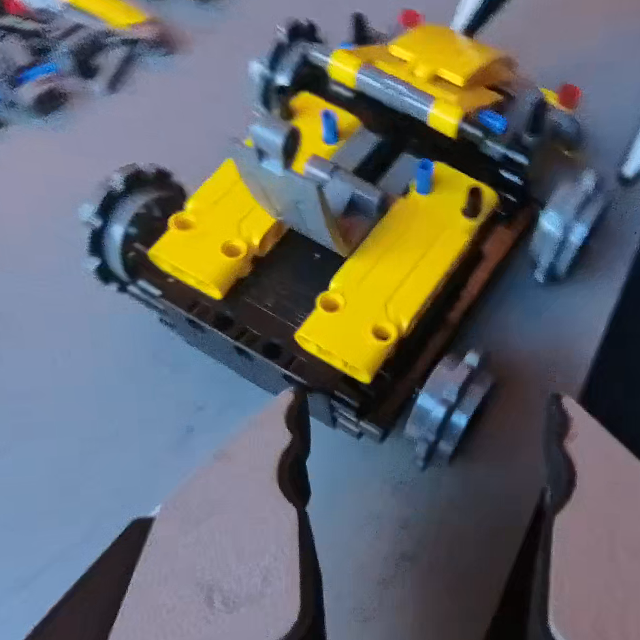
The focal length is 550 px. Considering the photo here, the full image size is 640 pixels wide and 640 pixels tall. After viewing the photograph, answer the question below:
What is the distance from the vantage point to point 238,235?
166 mm

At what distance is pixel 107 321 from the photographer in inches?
8.03

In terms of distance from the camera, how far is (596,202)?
0.180 metres

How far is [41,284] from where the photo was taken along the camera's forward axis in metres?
0.214

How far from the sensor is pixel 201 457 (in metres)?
0.174

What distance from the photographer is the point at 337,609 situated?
0.144 meters

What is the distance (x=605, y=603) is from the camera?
0.063 m

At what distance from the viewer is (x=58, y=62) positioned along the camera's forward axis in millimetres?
271

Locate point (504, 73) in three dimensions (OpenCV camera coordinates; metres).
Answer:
(0.059, -0.073, 0.184)

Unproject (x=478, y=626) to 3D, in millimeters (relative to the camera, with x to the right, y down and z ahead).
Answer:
(44, 87, 136)

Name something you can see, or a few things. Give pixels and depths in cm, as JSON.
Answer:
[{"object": "car", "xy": [342, 217], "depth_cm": 15.7}]
